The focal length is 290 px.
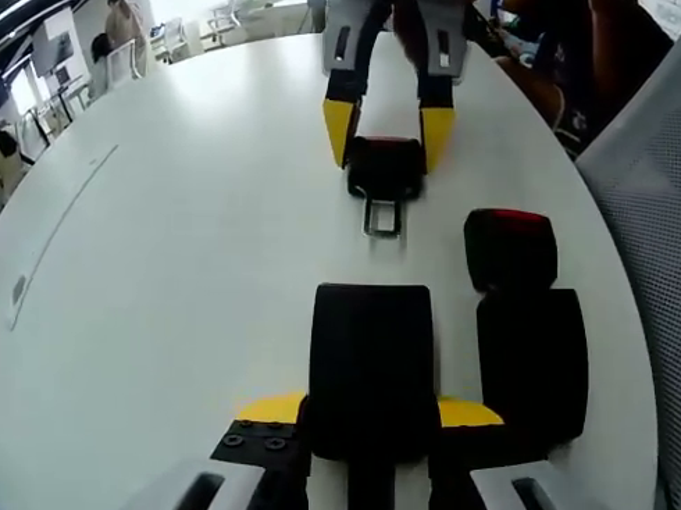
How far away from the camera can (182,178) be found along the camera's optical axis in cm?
22.7

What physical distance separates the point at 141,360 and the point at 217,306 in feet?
0.202

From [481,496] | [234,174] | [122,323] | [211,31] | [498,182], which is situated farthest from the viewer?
[211,31]

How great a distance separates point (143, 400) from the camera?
0.402ft

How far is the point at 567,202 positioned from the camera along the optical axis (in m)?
0.180

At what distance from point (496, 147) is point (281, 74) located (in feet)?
0.990

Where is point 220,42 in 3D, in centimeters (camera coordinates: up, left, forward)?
(236.8, 141.6, 247.2)

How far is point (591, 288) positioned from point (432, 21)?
0.666 ft

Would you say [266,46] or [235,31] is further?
[235,31]

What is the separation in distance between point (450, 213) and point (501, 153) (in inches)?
3.80

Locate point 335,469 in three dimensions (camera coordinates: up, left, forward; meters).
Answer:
(-0.093, 0.004, 0.104)

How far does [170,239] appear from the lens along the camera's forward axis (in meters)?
0.187

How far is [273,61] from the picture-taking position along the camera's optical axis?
0.399 meters

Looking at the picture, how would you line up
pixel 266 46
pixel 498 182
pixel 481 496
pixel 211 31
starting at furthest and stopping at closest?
pixel 211 31
pixel 266 46
pixel 498 182
pixel 481 496

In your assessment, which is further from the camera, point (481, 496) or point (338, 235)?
point (338, 235)

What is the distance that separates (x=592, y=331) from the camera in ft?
0.400

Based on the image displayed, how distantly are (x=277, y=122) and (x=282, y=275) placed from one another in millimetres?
174

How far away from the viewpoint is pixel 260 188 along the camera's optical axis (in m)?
0.206

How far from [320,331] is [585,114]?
0.834m

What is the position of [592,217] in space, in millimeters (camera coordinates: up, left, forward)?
(30, -199, 169)

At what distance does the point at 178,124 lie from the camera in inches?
11.63

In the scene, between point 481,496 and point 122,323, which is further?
point 122,323

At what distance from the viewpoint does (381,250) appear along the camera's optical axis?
0.548ft
